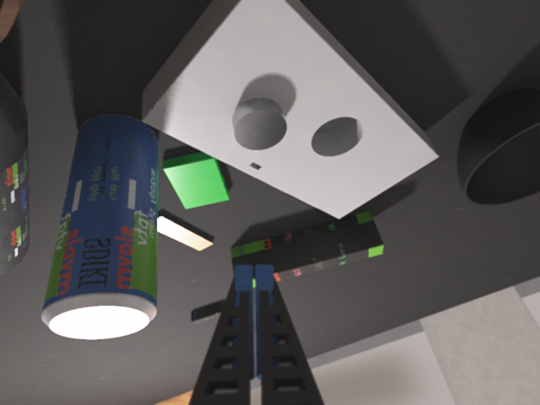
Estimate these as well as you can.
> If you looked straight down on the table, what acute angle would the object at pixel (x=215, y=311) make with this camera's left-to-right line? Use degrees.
22
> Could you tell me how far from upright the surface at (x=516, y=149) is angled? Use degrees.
32
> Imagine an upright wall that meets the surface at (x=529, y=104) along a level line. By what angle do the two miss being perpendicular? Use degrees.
69
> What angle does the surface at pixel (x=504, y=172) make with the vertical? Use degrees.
25
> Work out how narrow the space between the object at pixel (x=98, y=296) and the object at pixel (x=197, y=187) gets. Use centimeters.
0.9
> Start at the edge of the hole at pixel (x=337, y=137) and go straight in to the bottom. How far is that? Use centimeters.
2.5
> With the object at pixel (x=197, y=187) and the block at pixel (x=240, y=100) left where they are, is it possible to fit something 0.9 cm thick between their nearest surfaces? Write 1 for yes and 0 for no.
1
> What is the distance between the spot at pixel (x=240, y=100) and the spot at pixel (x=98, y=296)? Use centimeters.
13.0
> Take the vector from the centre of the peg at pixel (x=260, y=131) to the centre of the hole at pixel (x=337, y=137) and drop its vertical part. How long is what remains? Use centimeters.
6.2
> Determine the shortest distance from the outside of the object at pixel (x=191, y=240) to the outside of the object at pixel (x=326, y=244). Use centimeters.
2.9
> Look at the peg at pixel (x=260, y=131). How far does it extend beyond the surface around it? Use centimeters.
1.1
